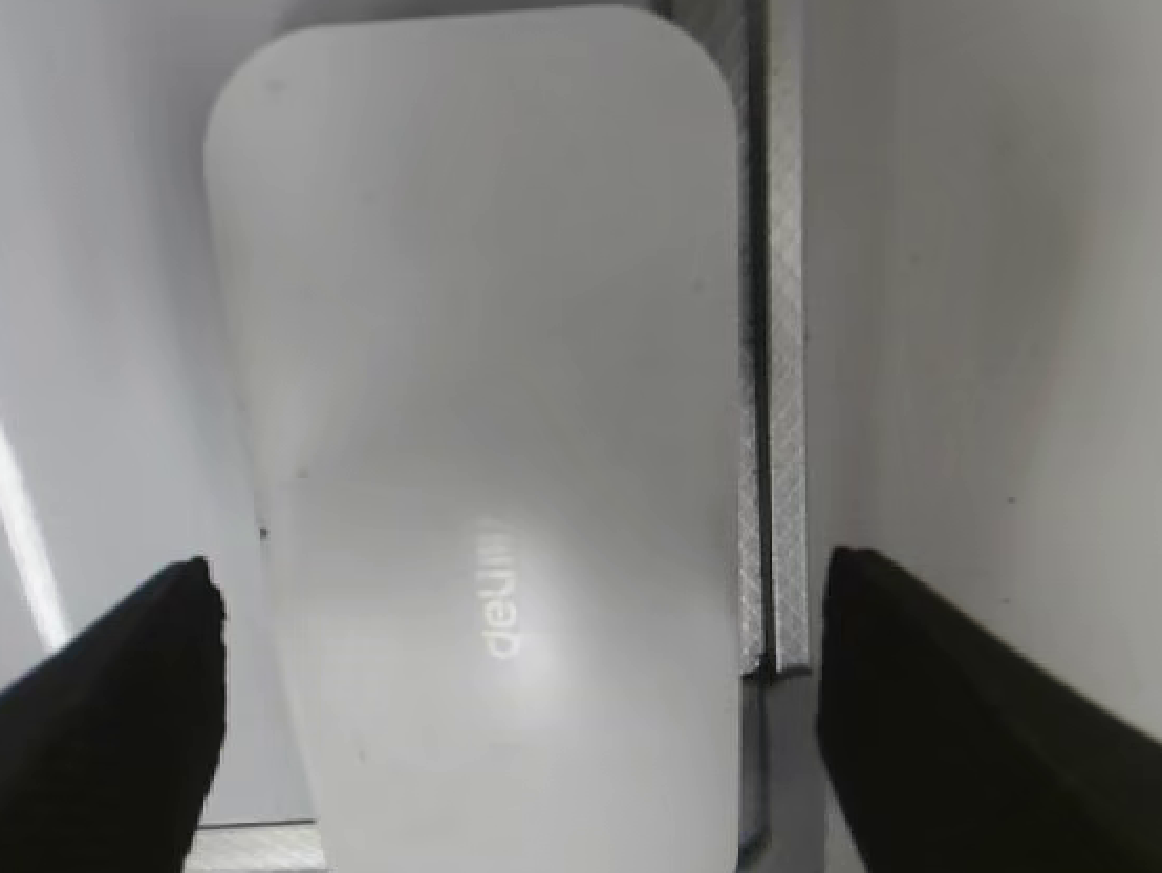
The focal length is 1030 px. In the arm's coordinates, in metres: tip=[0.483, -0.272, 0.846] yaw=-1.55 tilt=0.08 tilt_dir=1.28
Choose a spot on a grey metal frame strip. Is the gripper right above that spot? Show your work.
Grey metal frame strip: at (758, 364)
Where the gripper would land: (525, 534)
Error right in the image ~ 0.035 m
Error up in the image ~ 0.014 m
Image right, in the arm's axes = (cos(yaw), sin(yaw)) = (cos(-1.55), sin(-1.55)) = (0.021, -1.000)
Image up, in the arm's axes = (-sin(yaw), cos(yaw)) = (1.000, 0.021)
Move = error right * image right + error up * image up = 0.035 * (0.021, -1.000) + 0.014 * (1.000, 0.021) = (0.015, -0.035) m
Goal = tip + move = (0.483, -0.272) + (0.015, -0.035) = (0.498, -0.307) m
Length of the move = sqrt(0.015**2 + (-0.035)**2) = 0.038 m
Lined up (within 0.02 m)? 0.038 >= 0.02, so no
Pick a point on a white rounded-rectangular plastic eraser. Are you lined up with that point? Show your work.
White rounded-rectangular plastic eraser: at (483, 469)
Where the gripper would land: (525, 534)
Error right in the image ~ -0.006 m
Error up in the image ~ 0.009 m
Image right, in the arm's axes = (cos(yaw), sin(yaw)) = (cos(-1.55), sin(-1.55)) = (0.021, -1.000)
Image up, in the arm's axes = (-sin(yaw), cos(yaw)) = (1.000, 0.021)
Move = error right * image right + error up * image up = -0.006 * (0.021, -1.000) + 0.009 * (1.000, 0.021) = (0.009, 0.006) m
Goal = tip + move = (0.483, -0.272) + (0.009, 0.006) = (0.492, -0.266) m
Length of the move = sqrt(0.009**2 + 0.006**2) = 0.011 m
Lined up (within 0.02 m)? 0.011 < 0.02, so yes
